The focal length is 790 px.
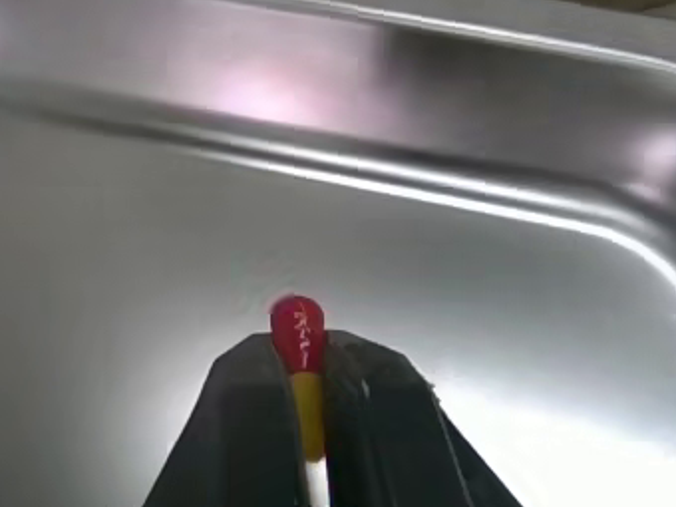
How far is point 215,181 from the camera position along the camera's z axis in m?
0.153

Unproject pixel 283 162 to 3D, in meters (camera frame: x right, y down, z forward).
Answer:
(-0.011, -0.018, 0.156)

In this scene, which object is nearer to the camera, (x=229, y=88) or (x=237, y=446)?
(x=237, y=446)

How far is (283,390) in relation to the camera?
79 mm

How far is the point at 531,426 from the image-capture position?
0.429ft

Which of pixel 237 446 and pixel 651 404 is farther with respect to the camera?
pixel 651 404

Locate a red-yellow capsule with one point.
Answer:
(297,364)

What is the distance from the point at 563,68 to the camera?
0.143 meters

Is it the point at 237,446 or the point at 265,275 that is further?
the point at 265,275

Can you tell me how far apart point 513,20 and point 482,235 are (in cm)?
3.8

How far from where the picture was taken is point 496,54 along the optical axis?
0.143 m

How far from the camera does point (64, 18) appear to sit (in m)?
0.154

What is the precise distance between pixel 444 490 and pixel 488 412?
0.067 m

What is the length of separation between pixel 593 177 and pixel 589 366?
3.5 cm

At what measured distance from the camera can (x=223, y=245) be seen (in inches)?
5.76

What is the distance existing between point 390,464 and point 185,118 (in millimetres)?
106

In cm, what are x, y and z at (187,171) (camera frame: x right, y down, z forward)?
(-2.9, -1.6, 15.4)

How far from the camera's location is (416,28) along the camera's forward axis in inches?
5.58
